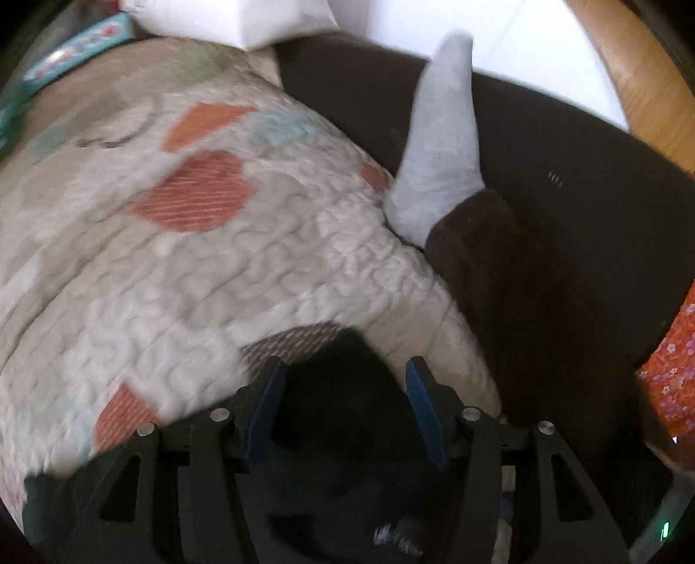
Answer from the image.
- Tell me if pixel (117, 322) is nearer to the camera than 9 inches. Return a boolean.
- true
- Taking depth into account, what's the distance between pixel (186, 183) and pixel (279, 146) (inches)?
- It comes to 3.5 inches.
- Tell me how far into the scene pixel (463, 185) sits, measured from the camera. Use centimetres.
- About 19.2 centimetres from the camera.
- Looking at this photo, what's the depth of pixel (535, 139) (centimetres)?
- That's 16.4 centimetres.
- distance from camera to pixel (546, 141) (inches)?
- The camera is 6.2 inches from pixel (546, 141).
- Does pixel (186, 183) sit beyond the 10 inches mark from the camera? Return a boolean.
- false
